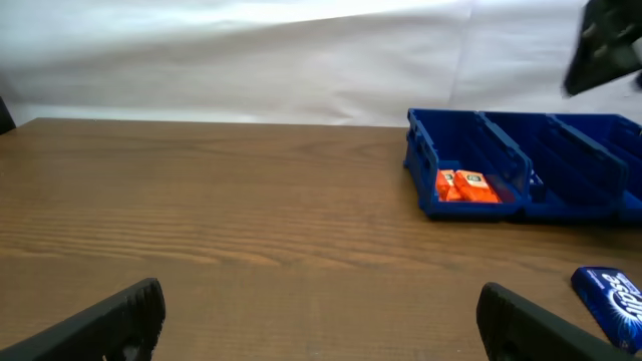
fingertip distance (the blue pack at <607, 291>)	30 centimeters
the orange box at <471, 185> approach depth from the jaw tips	28 centimeters
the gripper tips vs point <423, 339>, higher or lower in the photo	higher
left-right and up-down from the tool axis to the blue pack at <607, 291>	right by 23 centimeters, down by 13 centimeters
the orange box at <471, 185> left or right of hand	right
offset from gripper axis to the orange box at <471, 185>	right by 17 centimeters, down by 10 centimeters
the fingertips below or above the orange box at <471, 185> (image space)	below
